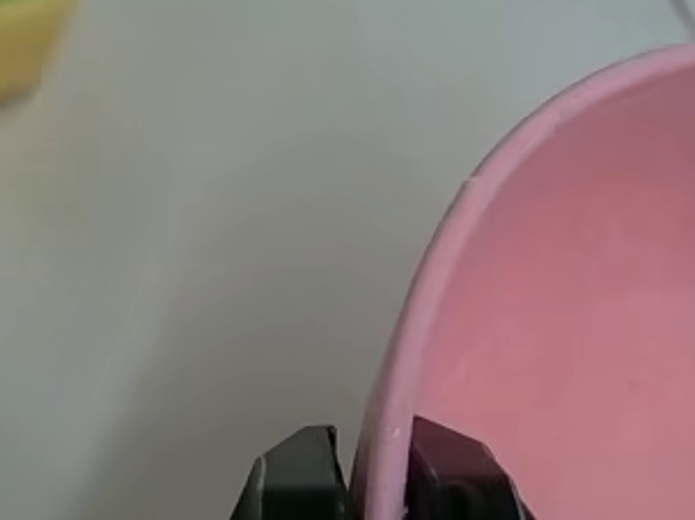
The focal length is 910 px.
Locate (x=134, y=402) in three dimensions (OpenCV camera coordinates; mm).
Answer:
(-40, 26, 166)

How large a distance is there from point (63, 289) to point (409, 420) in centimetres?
11.5

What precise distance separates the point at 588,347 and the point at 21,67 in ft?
0.385

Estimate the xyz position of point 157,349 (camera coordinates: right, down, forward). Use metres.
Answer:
(-0.036, 0.017, 0.173)

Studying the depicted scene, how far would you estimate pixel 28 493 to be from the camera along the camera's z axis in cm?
15.1

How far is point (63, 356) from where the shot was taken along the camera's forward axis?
0.548ft

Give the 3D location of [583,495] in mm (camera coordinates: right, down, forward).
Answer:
(35, 35, 133)

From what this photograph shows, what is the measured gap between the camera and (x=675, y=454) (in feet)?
0.459

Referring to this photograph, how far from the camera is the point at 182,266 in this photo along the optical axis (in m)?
0.183

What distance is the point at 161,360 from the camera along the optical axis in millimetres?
172

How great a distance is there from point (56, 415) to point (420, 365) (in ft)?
0.338

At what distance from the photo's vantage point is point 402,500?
0.073 m

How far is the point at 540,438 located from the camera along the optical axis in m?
0.131

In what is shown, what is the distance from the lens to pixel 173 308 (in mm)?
178

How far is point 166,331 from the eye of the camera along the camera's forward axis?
0.175 m
